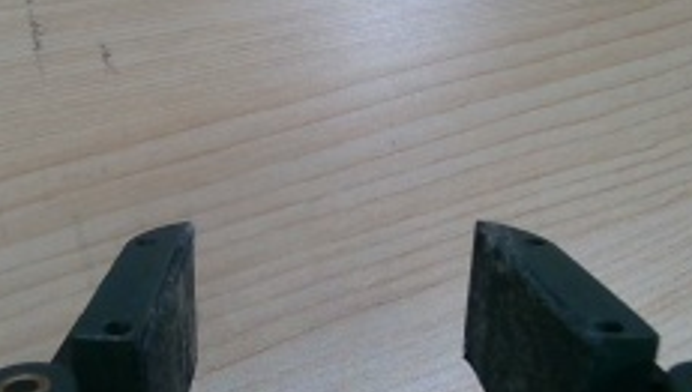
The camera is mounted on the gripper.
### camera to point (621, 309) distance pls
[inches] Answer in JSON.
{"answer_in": 3.1}

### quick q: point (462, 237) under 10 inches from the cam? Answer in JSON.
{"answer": true}

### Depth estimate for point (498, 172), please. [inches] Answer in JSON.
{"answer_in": 7.8}

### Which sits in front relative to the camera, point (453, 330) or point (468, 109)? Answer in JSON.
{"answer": "point (453, 330)"}

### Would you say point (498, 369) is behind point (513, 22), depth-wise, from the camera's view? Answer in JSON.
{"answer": false}

